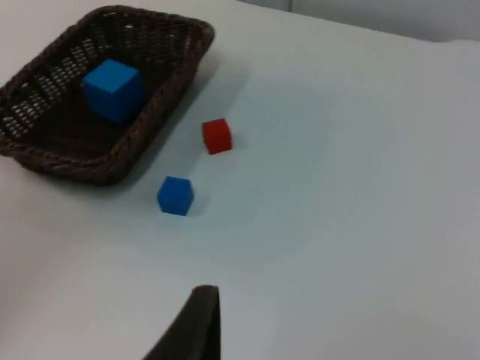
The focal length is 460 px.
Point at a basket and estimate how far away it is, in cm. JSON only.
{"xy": [161, 97], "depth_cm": 52.4}
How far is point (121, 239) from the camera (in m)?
0.475
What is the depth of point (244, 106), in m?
0.611
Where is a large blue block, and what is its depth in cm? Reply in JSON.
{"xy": [112, 90], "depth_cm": 53.5}
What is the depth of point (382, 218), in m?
0.477
